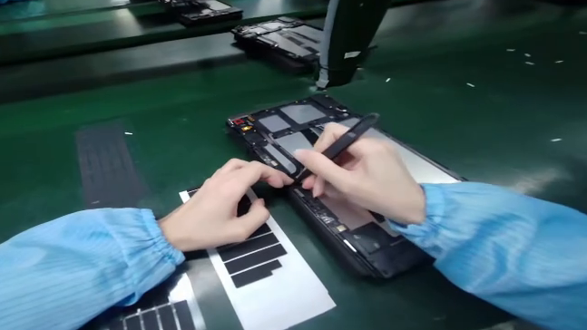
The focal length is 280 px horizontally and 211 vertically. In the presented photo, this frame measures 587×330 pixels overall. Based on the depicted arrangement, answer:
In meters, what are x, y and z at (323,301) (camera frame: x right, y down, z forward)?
(0.017, 0.136, 0.254)

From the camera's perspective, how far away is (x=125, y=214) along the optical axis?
0.22m

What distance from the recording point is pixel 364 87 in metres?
0.47

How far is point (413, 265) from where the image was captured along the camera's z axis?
265 millimetres

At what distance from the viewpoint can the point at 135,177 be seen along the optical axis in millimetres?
289

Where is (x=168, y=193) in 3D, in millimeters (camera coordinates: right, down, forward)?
(-130, 42, 283)

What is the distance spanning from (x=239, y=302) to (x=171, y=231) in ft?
0.29

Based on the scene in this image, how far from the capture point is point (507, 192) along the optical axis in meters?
0.26

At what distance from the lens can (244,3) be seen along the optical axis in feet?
3.13

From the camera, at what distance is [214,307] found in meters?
0.23

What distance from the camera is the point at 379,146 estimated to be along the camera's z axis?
0.810ft

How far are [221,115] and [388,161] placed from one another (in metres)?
0.23

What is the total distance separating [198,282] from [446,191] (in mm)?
214

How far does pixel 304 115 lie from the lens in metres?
0.37

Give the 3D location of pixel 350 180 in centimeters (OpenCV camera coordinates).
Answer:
(3.9, 1.4, 24.4)

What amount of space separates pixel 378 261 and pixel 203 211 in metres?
0.14
